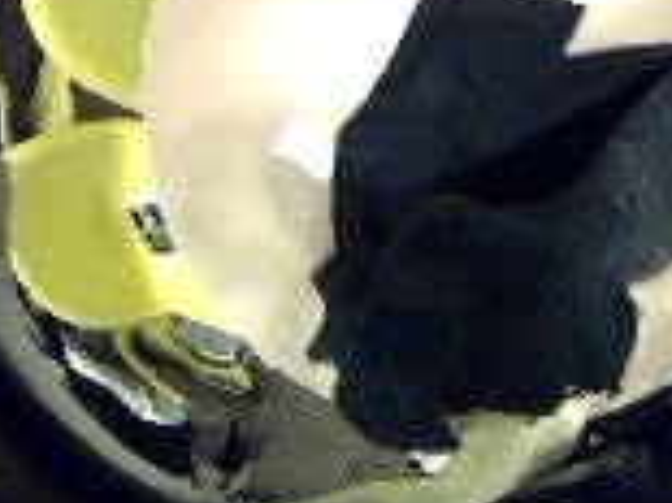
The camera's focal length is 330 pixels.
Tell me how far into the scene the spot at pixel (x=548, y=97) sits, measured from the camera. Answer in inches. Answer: 8.5 inches.
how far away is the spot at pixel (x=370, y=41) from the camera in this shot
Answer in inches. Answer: 9.6 inches.
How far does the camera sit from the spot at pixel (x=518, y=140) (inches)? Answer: 9.4 inches.
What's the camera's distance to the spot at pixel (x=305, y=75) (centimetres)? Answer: 27.3 centimetres.
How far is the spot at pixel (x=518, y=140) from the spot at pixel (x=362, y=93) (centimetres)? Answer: 13.9 centimetres.
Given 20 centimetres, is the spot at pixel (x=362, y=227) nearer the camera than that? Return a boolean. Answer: False
